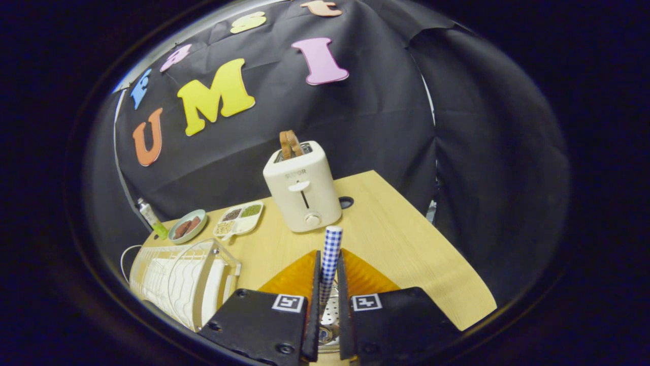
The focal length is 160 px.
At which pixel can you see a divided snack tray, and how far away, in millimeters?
[238,219], 412 millimeters

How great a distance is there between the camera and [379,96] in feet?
1.661

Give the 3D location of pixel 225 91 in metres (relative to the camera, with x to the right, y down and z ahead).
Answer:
(-0.399, -0.421, 0.419)

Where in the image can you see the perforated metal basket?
(330, 315)

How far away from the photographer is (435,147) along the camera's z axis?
608mm

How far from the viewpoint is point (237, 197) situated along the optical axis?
1.951 ft

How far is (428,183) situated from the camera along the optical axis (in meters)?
0.686

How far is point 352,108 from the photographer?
52.0 centimetres

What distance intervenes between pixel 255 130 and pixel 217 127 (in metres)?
0.170

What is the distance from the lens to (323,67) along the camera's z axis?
17.11 inches

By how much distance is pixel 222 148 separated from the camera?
50.9 centimetres

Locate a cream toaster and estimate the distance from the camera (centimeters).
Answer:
(302,188), 26.7 centimeters

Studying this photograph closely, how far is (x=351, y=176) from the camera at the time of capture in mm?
575

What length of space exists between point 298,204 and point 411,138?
21.75 inches

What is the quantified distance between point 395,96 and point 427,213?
0.693 metres

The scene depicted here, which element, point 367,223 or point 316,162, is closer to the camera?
point 316,162

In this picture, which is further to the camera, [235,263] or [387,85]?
[387,85]

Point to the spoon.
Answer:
(331, 246)

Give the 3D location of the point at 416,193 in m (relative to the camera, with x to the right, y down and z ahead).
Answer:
(0.410, 0.033, 0.700)

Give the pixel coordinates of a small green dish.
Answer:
(188, 226)

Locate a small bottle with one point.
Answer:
(151, 217)

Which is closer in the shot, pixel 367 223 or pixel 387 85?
pixel 367 223

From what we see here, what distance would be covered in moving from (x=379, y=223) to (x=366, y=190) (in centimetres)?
15.9
